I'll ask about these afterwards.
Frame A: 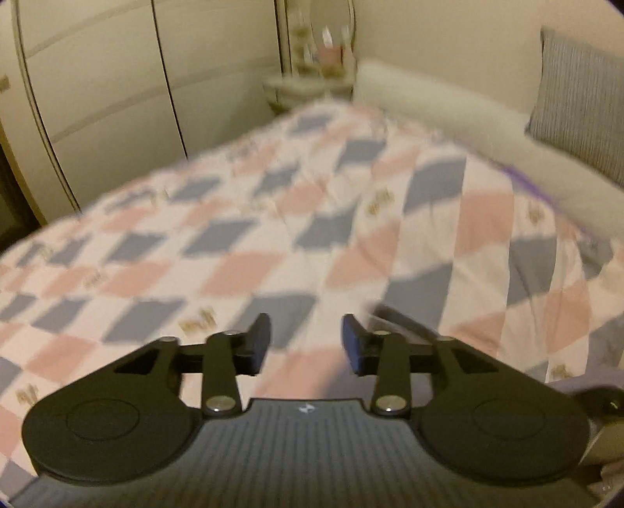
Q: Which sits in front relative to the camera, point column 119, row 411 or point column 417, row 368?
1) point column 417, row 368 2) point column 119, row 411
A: 2
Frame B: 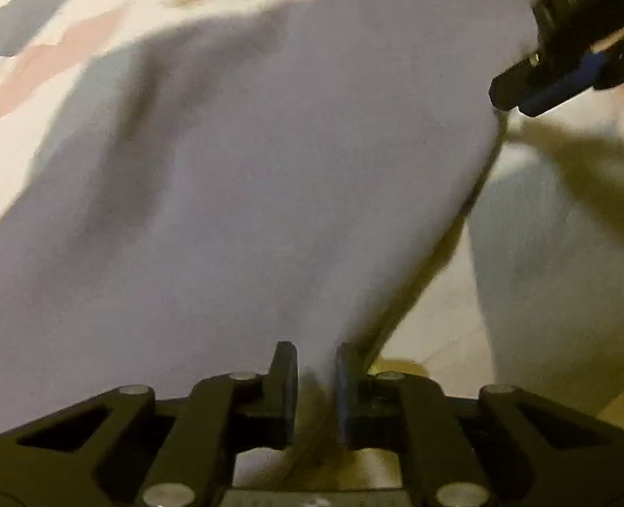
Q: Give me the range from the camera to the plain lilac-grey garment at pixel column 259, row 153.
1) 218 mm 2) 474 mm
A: 1
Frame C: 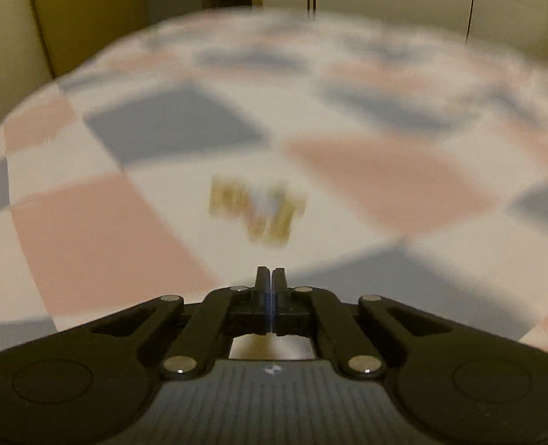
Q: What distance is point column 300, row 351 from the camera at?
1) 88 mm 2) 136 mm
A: 2
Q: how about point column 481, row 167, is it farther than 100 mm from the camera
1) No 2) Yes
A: 2
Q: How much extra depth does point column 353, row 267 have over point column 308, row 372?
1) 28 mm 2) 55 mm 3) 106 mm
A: 3
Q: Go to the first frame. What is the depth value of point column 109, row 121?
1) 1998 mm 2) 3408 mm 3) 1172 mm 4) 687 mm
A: 3
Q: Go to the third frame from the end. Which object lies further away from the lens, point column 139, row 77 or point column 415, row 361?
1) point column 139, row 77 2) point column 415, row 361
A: 1
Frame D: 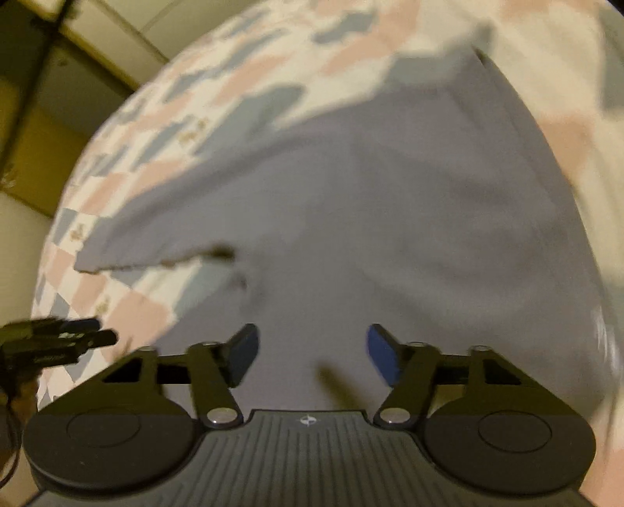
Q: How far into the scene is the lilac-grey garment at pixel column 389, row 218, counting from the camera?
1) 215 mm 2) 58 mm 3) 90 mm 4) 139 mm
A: 1
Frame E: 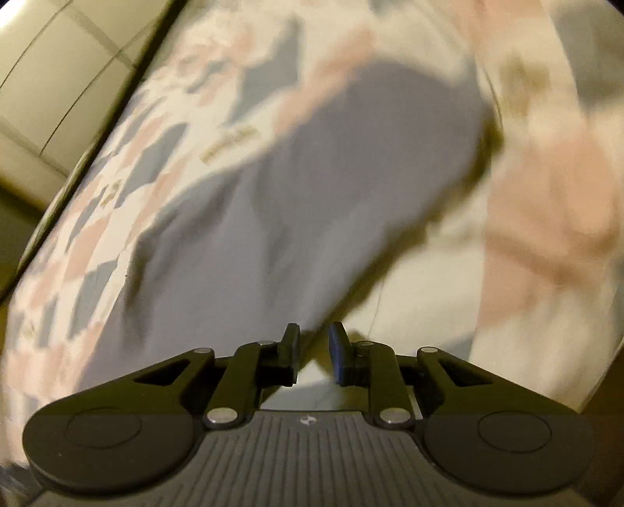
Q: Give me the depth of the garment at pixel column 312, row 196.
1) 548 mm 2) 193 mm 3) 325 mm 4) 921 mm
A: 2
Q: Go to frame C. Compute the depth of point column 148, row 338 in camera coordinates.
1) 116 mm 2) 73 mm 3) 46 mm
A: 2
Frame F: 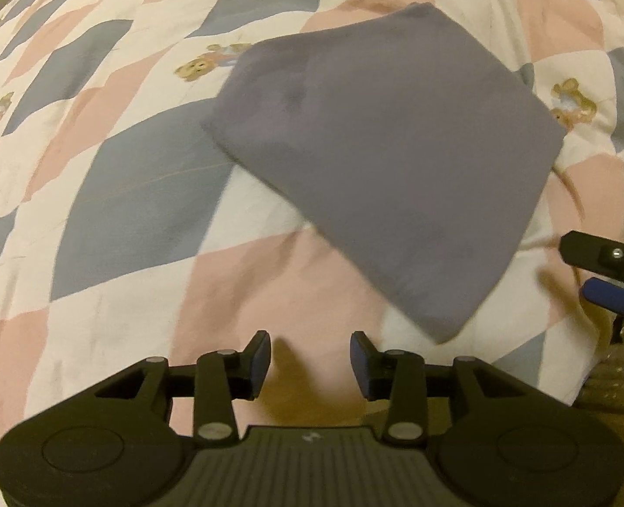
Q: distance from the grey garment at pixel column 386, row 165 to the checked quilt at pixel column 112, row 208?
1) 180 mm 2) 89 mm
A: 1
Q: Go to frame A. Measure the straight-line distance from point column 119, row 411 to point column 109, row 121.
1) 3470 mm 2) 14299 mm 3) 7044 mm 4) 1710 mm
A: 4
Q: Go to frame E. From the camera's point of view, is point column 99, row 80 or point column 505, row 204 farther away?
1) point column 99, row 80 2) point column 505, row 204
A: 1
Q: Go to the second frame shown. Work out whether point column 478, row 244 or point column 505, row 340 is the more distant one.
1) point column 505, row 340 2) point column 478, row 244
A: 2
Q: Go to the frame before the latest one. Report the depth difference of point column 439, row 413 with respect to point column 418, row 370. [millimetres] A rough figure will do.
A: -26 mm.
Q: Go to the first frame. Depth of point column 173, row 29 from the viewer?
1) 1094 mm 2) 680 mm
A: 1
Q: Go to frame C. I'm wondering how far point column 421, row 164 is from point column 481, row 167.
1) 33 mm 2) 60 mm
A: 2
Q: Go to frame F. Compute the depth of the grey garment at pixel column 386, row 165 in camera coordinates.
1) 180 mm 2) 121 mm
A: 1
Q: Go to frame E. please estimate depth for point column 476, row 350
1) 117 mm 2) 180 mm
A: 1
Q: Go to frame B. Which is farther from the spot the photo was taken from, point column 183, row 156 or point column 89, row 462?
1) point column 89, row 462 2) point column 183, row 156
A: 2
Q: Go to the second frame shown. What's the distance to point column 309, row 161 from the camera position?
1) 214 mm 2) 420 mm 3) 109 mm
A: 1
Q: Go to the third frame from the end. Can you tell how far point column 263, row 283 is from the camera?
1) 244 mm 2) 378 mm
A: 1
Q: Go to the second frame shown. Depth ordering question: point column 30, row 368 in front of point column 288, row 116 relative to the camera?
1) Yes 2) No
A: 1
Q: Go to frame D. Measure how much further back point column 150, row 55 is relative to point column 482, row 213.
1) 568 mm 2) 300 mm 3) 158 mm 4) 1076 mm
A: 4
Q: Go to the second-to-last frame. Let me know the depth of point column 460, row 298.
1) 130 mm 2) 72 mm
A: 1
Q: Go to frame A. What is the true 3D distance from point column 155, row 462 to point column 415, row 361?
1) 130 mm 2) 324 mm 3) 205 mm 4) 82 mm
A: 4
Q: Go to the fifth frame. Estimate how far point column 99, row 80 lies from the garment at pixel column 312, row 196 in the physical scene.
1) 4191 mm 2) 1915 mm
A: 2
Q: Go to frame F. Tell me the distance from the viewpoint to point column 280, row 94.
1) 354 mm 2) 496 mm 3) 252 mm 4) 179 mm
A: 4
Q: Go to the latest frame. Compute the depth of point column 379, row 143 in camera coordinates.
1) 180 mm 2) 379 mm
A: 1
